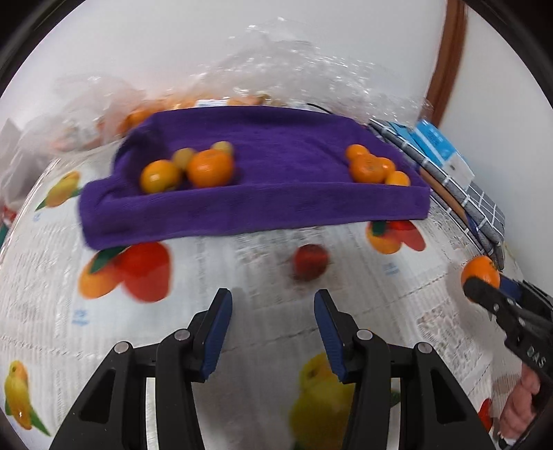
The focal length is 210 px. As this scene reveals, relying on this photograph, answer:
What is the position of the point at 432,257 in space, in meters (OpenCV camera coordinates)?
(0.168, 0.018, 0.179)

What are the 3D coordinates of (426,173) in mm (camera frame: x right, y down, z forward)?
(232, -101, 250)

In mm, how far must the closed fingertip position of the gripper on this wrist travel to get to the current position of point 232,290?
26

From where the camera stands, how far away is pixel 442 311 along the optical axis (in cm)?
13.8

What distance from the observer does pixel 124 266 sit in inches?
4.94

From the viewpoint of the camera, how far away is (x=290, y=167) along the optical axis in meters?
0.226

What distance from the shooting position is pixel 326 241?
16.9cm

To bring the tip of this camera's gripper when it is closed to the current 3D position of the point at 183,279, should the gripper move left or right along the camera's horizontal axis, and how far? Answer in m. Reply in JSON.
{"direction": "left", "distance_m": 0.059}

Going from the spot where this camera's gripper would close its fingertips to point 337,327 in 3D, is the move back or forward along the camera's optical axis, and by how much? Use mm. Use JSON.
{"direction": "back", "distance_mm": 50}

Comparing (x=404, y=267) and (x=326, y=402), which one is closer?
(x=326, y=402)

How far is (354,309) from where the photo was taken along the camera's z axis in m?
0.133

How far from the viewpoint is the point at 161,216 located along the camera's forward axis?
0.129 metres

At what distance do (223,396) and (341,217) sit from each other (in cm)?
16.1

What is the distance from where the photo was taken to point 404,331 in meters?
0.124

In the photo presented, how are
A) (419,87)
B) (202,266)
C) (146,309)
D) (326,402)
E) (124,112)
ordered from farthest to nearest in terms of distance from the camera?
(419,87) > (124,112) > (202,266) > (146,309) > (326,402)

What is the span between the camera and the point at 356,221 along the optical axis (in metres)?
0.186

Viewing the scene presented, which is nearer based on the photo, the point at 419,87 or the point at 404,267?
the point at 404,267

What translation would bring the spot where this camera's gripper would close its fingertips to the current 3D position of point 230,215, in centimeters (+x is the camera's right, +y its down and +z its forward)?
(-2.9, -5.2, 1.5)

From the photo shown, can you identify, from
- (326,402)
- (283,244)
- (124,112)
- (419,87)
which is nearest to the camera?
(326,402)

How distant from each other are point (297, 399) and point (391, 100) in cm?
64.3

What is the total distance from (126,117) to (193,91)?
5.59 inches

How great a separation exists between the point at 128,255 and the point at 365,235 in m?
0.199

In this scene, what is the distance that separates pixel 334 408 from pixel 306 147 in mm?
283

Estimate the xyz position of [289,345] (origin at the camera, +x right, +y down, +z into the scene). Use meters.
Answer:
(0.009, 0.061, 0.113)

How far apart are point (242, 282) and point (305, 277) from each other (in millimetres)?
41

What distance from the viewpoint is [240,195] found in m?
0.139

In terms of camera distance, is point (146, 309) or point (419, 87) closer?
point (146, 309)
